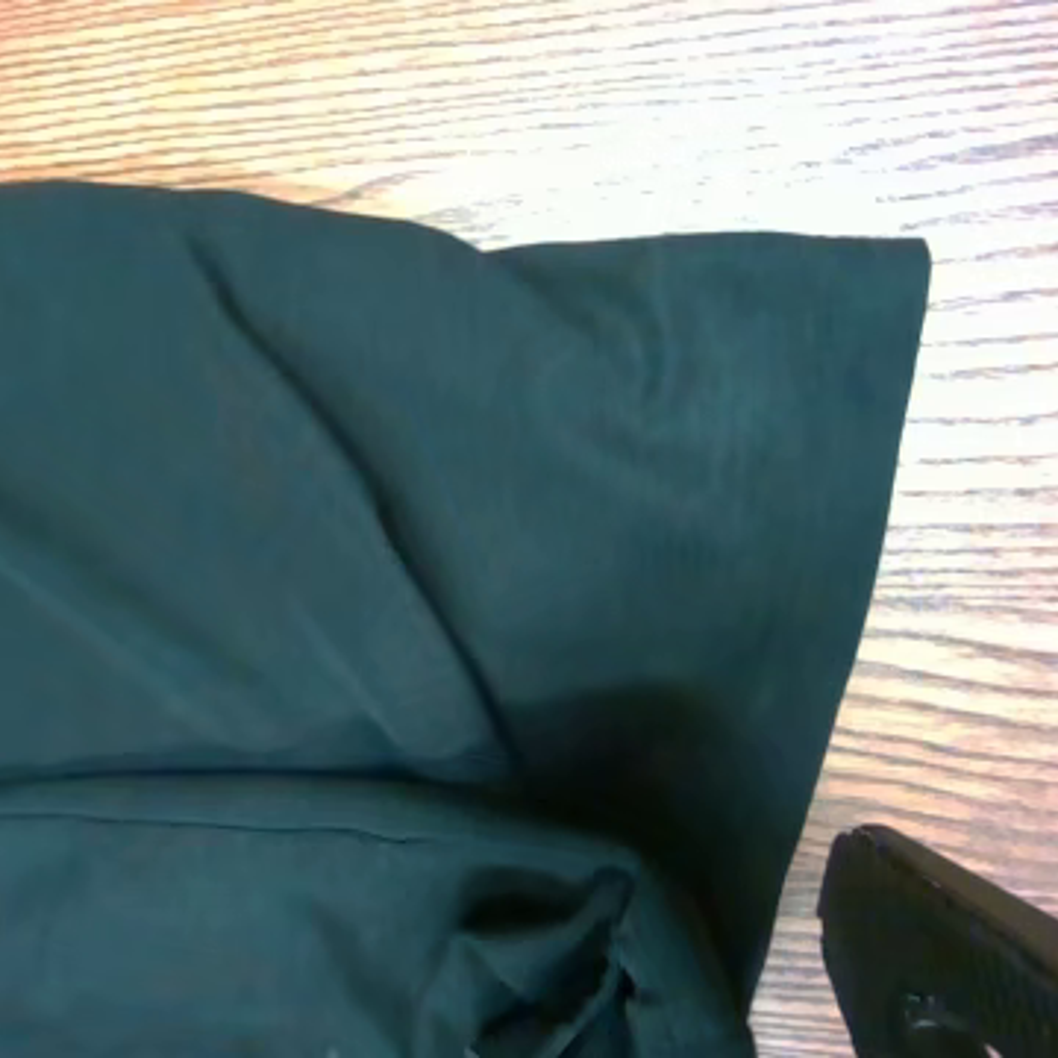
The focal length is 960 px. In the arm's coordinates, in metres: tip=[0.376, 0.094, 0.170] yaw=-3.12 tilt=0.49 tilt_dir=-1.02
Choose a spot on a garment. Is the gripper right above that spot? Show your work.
Garment: pixel (260, 545)
Where the gripper would land: (565, 644)
Error right in the image ≈ -0.093 m
Error up in the image ≈ 0.027 m
Image right, in the arm's axes = (cos(yaw), sin(yaw)) = (cos(-3.12), sin(-3.12)) = (-1.000, -0.022)
Image up, in the arm's axes = (-sin(yaw), cos(yaw)) = (0.022, -1.000)
Move = error right × image right + error up × image up = -0.093 × (-1.000, -0.022) + 0.027 × (0.022, -1.000) = (0.094, -0.025) m
Goal = tip + move = (0.376, 0.094) + (0.094, -0.025) = (0.470, 0.069) m
Length of the move = √(0.094² + (-0.025)²) = 0.097 m
Lined up (within 0.02 m)? 0.097 ≥ 0.02, so no
